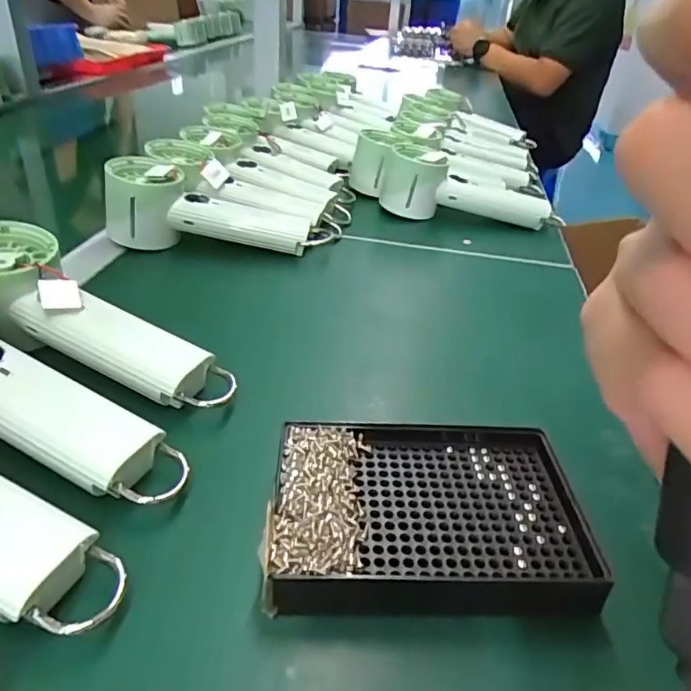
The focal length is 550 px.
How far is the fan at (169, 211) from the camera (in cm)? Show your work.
Opposite edges: (105, 219), (336, 224)
Real size ≈ 20.9 cm
Size in pixels = sqrt((336 - 105)^2 + (224 - 219)^2) = 231 px
Depth = focal length * real size / size in pixels = 550 * 20.9 / 231 = 49.8 cm
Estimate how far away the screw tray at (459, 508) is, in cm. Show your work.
Opposite edges: (261, 567), (609, 565)
Real size ≈ 16.2 cm
Size in pixels = sqrt((609 - 261)^2 + (567 - 565)^2) = 348 px
Depth = focal length * real size / size in pixels = 550 * 16.2 / 348 = 25.6 cm
